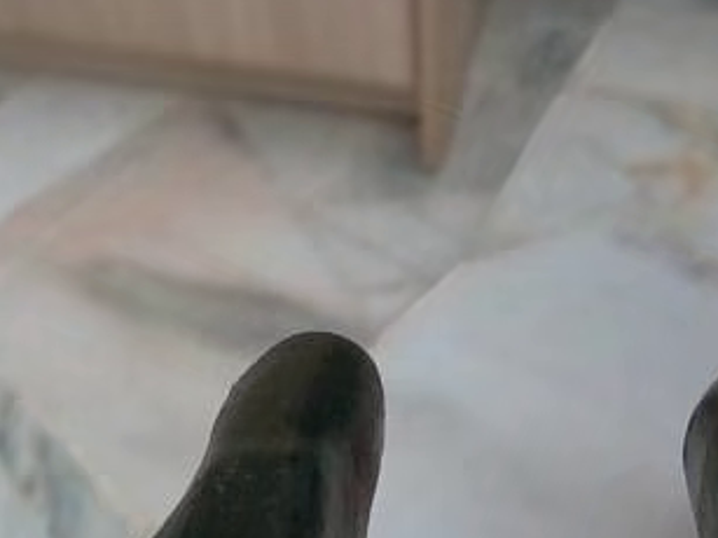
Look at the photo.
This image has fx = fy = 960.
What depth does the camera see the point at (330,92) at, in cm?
Approx. 83.0 centimeters.

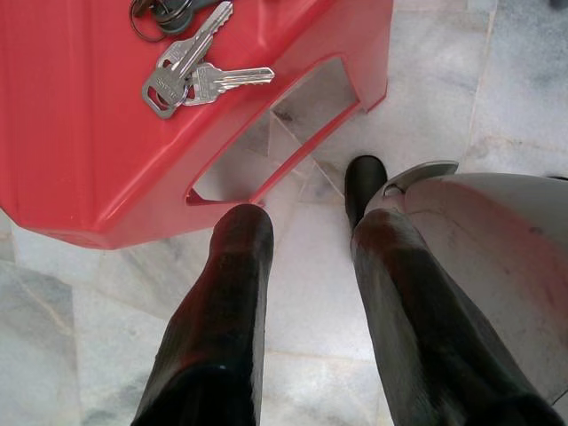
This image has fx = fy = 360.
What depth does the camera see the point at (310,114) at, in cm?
Approx. 60.9 centimeters.

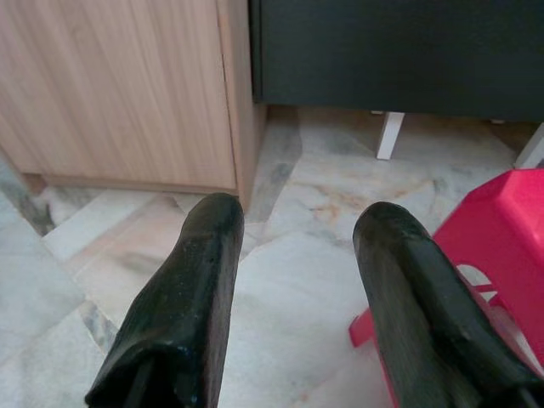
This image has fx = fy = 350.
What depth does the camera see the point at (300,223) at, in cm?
Approx. 87.2 centimeters.

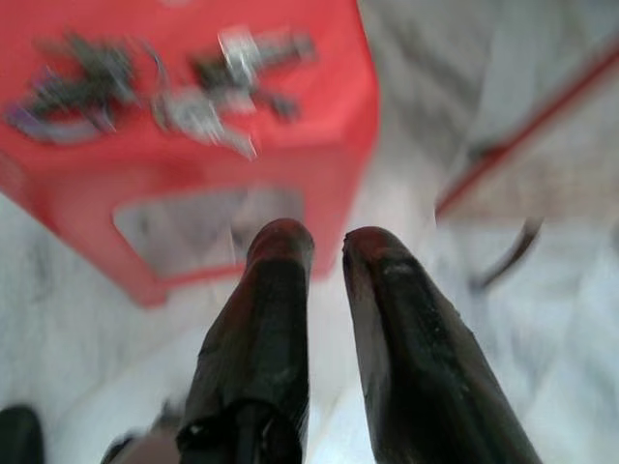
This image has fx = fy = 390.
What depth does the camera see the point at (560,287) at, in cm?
Approx. 76.9 centimeters.

